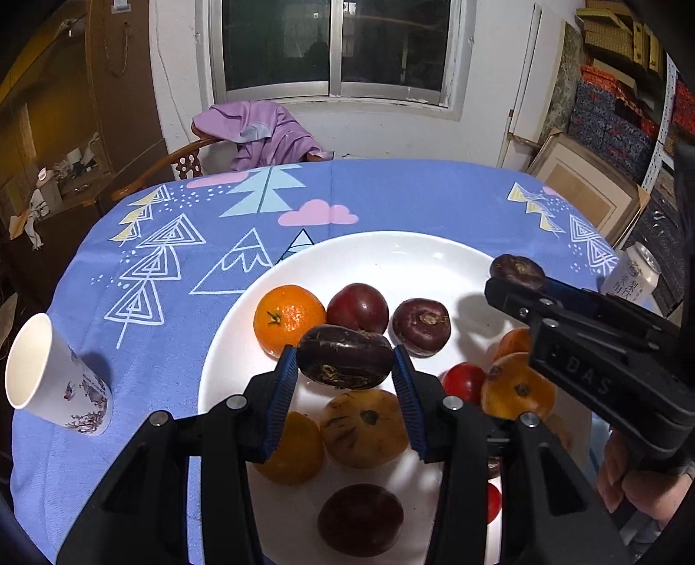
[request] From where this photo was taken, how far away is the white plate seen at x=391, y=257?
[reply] It's roughly 21.7 centimetres from the lens.
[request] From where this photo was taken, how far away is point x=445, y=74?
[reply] It's roughly 90.9 centimetres from the lens.
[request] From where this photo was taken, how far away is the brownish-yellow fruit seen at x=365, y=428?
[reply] It's roughly 11.1 centimetres from the lens.
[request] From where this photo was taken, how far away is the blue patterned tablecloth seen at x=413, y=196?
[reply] It's roughly 32.7 centimetres from the lens.
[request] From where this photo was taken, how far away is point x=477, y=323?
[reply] It's roughly 19.4 centimetres from the lens.
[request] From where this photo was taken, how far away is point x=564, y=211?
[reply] It's roughly 34.3 centimetres from the lens.
